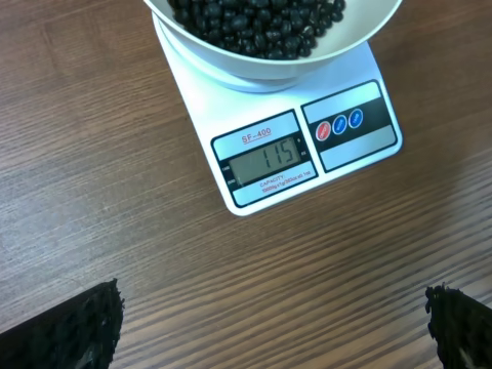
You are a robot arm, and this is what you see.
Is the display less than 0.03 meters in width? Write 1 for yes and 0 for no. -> 1
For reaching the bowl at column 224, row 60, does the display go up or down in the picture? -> up
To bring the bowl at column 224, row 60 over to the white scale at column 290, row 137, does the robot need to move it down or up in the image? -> down
